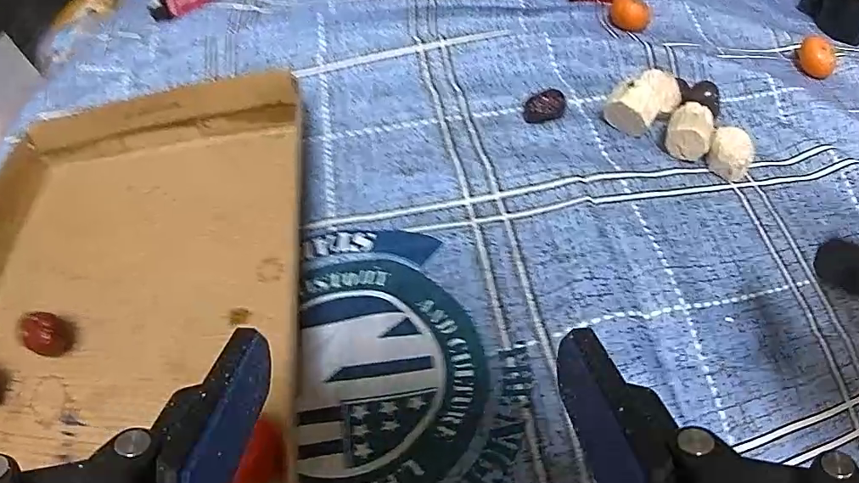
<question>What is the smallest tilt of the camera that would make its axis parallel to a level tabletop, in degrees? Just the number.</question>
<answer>51</answer>
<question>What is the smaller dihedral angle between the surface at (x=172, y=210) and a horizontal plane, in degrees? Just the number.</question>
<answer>1</answer>
